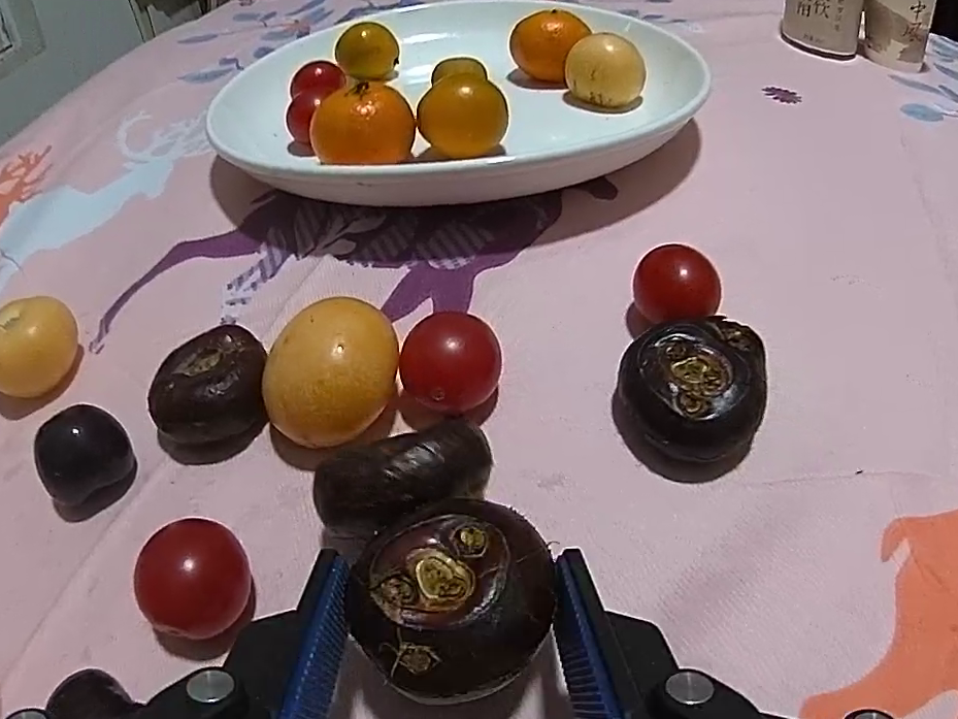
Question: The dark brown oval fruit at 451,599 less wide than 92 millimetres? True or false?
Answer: true

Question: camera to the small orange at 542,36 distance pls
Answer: approx. 300 millimetres

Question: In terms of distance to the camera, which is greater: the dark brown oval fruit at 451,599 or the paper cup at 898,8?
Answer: the paper cup

